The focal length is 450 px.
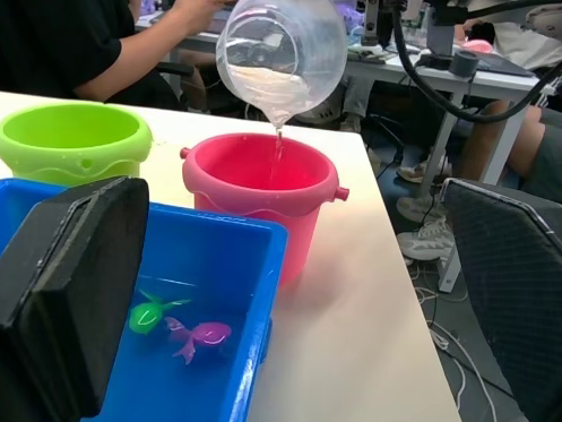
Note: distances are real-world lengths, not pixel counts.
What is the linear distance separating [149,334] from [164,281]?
0.123 ft

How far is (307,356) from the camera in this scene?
29.9 cm

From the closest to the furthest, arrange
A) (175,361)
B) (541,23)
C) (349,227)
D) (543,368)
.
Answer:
(543,368) < (175,361) < (541,23) < (349,227)

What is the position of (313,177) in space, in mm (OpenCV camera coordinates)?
(26, -28, 367)

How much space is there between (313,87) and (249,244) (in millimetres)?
141

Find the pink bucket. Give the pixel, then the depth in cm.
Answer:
[262, 181], 40.5 cm

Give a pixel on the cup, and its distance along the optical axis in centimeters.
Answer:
[282,49], 34.1 centimeters

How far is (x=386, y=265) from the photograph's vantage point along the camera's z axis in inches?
16.14

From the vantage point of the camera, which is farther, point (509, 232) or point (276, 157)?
point (276, 157)

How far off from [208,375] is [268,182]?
7.60 inches

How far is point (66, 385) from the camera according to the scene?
66 millimetres

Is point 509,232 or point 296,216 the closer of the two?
point 509,232

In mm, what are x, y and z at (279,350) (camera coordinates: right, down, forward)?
(-1, 94, 298)

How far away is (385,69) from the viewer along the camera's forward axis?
1185mm

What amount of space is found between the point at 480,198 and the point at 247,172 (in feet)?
1.046

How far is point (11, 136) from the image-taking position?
1.131 ft

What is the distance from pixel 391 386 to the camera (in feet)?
0.948

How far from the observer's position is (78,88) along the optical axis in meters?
0.957

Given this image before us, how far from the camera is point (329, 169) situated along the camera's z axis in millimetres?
339
